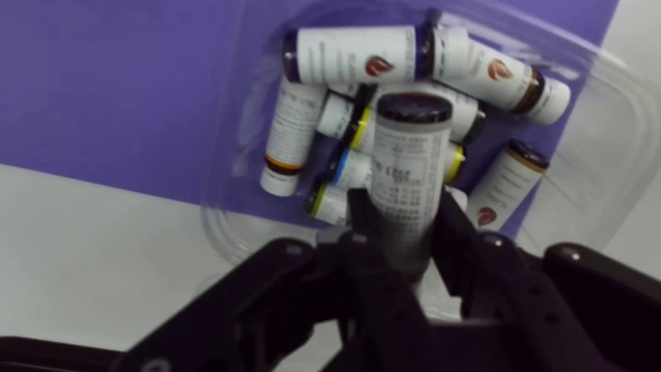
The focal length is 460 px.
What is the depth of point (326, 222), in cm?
28.9
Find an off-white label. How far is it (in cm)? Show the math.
Position in the image: (346, 54)
Opposite edges: (297, 56), (415, 54)
Size in pixels = sqrt((415 - 297)**2 + (56 - 54)**2) = 118 px
Actual size ~ 5.0 cm
Distance = focal length * actual size / size in pixels = 460 * 5.0 / 118 = 19.5 cm
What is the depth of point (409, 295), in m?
0.10
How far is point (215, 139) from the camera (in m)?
0.27
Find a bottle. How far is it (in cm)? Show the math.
Position in the image: (390, 54)
Opposite edges: (282, 58), (467, 50)
Size in pixels = sqrt((467 - 282)**2 + (58 - 50)**2) = 185 px
Actual size ~ 7.9 cm
Distance = focal length * actual size / size in pixels = 460 * 7.9 / 185 = 19.6 cm
